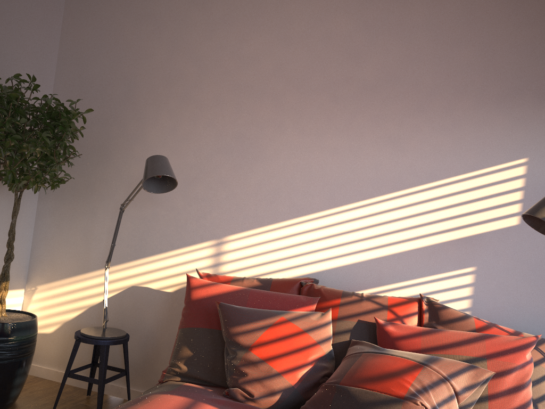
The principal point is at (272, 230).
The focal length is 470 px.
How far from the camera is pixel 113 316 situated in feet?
10.9

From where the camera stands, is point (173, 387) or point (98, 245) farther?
point (98, 245)

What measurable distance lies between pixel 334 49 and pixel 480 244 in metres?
1.48

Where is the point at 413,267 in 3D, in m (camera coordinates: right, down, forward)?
(0.83, 0.22, 2.78)

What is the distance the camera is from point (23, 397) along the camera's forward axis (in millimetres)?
3062

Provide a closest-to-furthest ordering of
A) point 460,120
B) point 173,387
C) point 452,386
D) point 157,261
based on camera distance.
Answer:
point 452,386 < point 173,387 < point 460,120 < point 157,261

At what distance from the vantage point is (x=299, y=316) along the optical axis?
2375 millimetres

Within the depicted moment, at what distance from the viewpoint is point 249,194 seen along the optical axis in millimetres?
3085

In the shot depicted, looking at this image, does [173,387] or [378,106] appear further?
[378,106]

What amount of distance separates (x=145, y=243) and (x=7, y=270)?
2.79 ft

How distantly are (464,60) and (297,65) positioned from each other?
1.00 metres

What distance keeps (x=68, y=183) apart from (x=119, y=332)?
3.93 feet

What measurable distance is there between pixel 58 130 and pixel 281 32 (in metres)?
1.54

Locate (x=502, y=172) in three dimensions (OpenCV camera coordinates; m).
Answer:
(1.30, -0.33, 2.67)

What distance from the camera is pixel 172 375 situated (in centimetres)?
230

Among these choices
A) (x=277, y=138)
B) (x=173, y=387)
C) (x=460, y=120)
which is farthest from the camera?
(x=277, y=138)

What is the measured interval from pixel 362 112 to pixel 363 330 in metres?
1.34

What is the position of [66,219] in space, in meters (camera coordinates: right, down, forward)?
(-1.51, -0.08, 3.47)

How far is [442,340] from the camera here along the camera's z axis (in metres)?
2.19

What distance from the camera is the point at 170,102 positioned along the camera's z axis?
3.28 metres

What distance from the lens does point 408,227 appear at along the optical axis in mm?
2798

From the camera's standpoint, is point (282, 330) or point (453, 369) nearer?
point (453, 369)

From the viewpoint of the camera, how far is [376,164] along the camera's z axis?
2.87 metres
